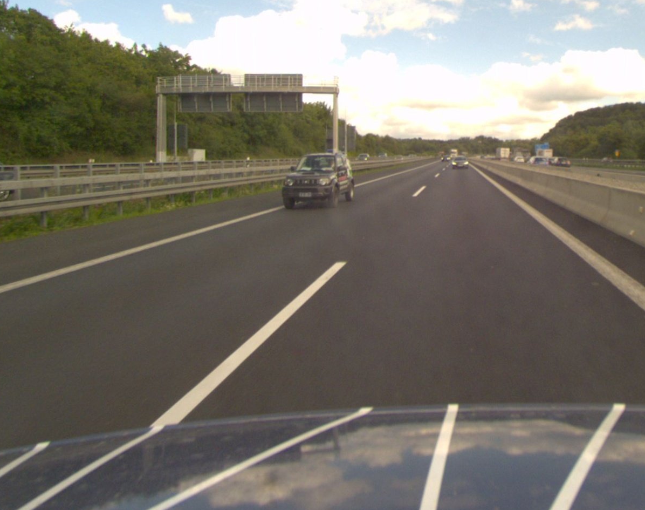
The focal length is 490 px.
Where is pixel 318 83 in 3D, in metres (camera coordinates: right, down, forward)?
(-0.19, -15.55, 44.61)

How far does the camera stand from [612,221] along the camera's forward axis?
854cm

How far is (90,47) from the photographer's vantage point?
168ft

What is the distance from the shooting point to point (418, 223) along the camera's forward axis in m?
11.9

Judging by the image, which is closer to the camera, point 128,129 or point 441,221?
point 441,221

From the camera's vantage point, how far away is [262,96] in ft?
154

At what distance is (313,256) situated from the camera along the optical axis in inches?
346

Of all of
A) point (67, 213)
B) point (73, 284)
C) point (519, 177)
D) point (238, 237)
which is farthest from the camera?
point (519, 177)

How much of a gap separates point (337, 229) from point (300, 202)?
13.1 feet

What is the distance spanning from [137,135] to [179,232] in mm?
41915

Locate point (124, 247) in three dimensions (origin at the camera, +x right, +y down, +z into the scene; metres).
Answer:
(-3.63, -0.26, 11.14)

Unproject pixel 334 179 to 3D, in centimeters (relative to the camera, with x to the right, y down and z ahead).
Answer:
(45, -229, 1536)

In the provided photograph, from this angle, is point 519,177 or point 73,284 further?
point 519,177

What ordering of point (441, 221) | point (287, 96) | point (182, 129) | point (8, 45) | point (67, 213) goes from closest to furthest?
point (441, 221) → point (67, 213) → point (8, 45) → point (287, 96) → point (182, 129)

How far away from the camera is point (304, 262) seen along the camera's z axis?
8.48 metres

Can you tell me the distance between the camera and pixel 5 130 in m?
40.3

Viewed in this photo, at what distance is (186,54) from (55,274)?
2512 inches

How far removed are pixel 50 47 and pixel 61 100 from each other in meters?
3.89

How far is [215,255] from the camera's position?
9.61 m

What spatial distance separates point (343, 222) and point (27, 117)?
36.9m

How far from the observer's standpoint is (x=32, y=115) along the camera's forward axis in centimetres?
4120

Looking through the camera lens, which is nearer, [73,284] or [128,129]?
[73,284]

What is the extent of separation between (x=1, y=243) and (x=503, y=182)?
838 inches
